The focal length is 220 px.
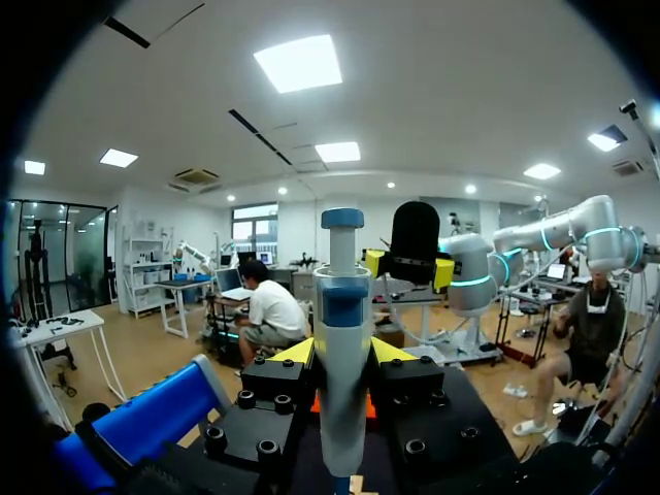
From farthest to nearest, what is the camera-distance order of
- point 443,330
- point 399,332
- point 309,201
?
point 309,201 > point 443,330 > point 399,332

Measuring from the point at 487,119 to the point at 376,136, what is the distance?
145.2cm

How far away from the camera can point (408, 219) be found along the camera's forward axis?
28.6cm

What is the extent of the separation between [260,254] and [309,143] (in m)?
3.624

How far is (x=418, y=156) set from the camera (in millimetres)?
3033

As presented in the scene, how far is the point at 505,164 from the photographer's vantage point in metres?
2.671

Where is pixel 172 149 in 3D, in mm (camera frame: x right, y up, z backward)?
(-2292, 1487, -2046)

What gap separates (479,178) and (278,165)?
370.5 centimetres

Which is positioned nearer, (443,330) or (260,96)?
(260,96)

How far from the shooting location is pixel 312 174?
3.768 m

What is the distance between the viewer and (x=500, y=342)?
2.051m

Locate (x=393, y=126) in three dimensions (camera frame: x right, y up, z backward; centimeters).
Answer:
(63.0, 157.8, -223.1)

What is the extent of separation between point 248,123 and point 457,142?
2688 millimetres

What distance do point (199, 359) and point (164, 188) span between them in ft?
16.338

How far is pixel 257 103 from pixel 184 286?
2362mm

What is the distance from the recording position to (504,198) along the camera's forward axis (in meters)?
4.395

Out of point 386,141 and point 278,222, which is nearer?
point 386,141

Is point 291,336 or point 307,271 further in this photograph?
point 307,271

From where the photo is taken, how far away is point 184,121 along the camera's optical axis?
5.156 feet

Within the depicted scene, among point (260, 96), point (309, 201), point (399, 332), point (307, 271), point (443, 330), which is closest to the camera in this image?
point (260, 96)

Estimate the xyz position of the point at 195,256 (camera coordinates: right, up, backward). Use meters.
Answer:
(-1.783, 0.020, -2.264)

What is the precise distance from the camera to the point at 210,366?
238 millimetres

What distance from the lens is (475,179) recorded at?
3.436 meters
